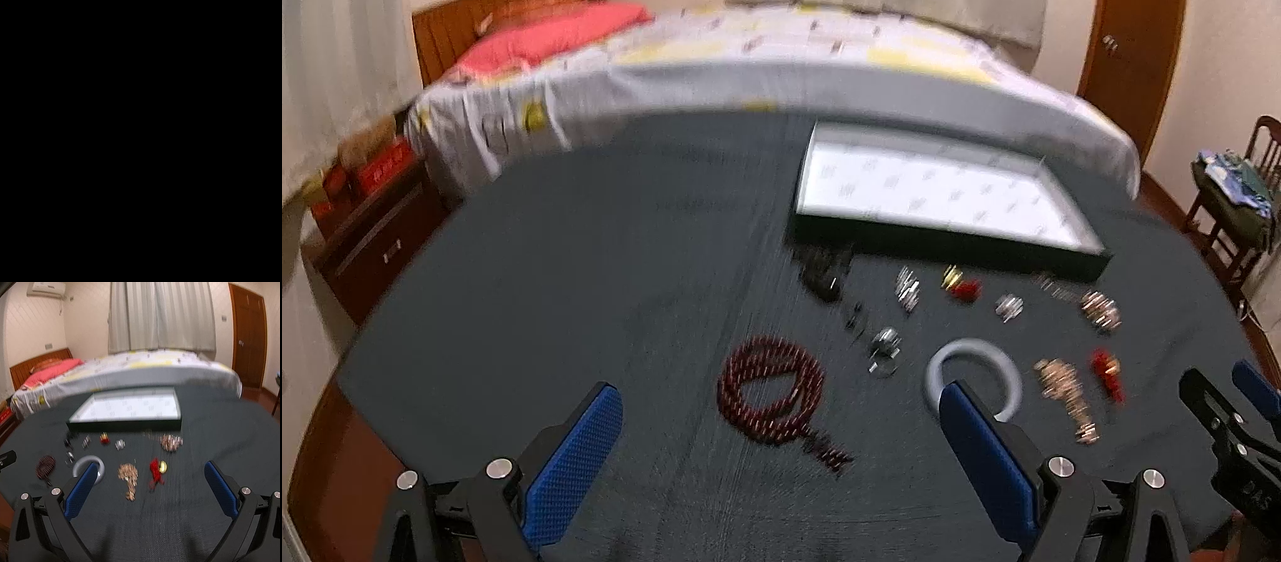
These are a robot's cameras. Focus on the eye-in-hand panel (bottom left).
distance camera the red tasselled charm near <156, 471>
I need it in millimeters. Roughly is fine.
It's 217mm away.

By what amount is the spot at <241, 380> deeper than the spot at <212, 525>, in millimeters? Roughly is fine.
The gap is 1659mm.

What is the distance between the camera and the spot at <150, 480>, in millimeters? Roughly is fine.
I'd say 212mm.

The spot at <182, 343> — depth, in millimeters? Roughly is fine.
It's about 1627mm away.

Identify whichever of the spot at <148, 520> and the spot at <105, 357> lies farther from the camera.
It would be the spot at <105, 357>.

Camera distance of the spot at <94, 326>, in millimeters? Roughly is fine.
Approximately 1707mm.

